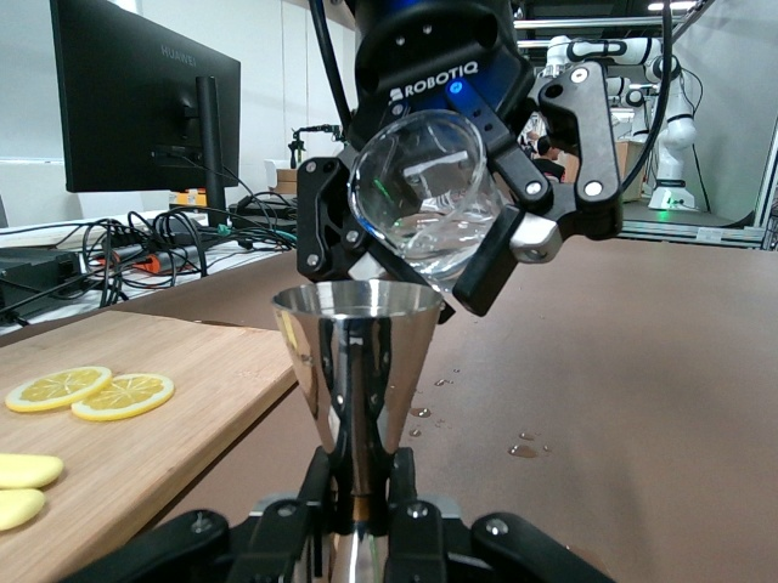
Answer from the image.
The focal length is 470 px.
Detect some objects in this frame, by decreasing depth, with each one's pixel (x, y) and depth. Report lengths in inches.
- black computer monitor: [146, 106], 35.1 in
- yellow lemon slice: [63, 388], 12.1 in
- yellow lemon slice: [128, 395], 12.0 in
- wooden cutting board: [117, 476], 9.2 in
- pale yellow fruit piece: [16, 470], 8.8 in

